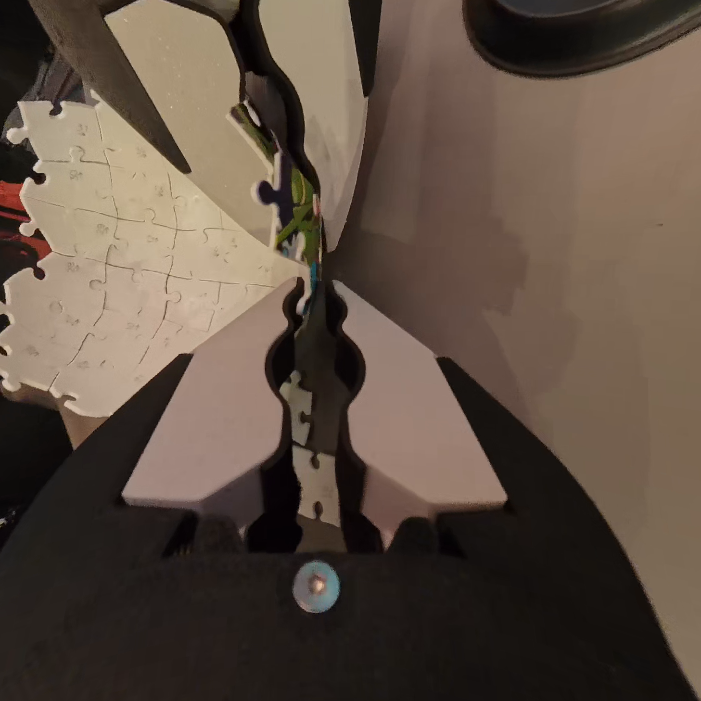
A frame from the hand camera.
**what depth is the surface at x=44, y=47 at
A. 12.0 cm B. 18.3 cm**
B

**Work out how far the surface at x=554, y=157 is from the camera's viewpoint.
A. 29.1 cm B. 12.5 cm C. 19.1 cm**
B

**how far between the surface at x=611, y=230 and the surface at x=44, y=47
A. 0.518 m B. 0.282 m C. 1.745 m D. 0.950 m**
B

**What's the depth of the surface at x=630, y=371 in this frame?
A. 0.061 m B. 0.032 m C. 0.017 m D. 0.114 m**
D

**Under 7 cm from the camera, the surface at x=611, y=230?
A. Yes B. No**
B

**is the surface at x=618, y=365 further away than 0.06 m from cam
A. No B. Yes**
B

